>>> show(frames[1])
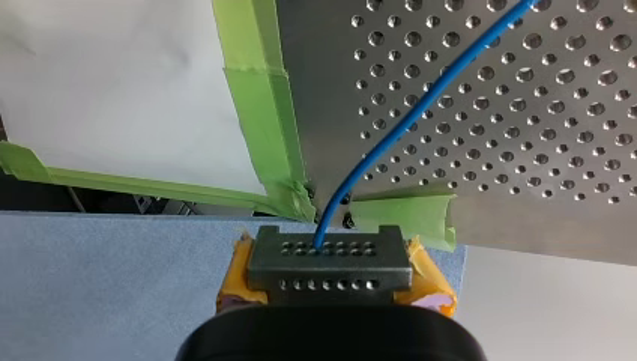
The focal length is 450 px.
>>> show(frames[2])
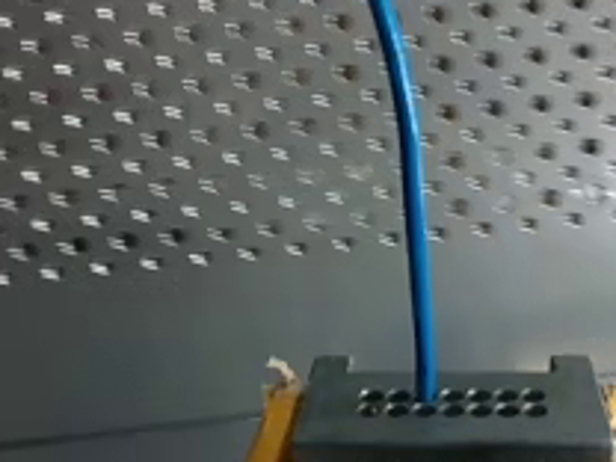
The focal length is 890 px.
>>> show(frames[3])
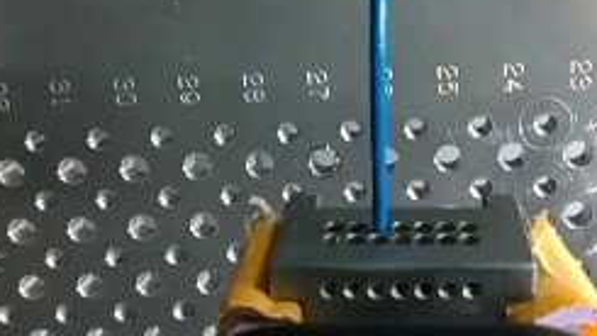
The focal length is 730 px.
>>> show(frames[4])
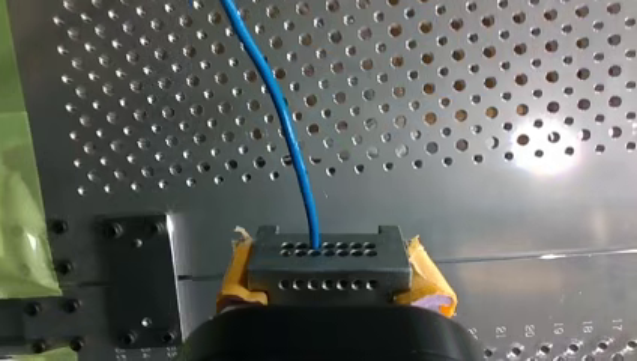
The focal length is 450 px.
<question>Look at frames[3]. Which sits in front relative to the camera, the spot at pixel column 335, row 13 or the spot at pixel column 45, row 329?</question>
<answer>the spot at pixel column 335, row 13</answer>
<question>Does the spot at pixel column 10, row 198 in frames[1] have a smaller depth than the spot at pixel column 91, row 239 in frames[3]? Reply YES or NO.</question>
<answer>NO</answer>
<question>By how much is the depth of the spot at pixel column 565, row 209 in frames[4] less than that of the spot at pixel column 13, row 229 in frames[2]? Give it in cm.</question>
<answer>7.7cm</answer>
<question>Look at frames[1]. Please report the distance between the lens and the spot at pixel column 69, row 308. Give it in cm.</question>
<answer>52.3cm</answer>
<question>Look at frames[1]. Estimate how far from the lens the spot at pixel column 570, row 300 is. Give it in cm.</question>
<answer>56.3cm</answer>
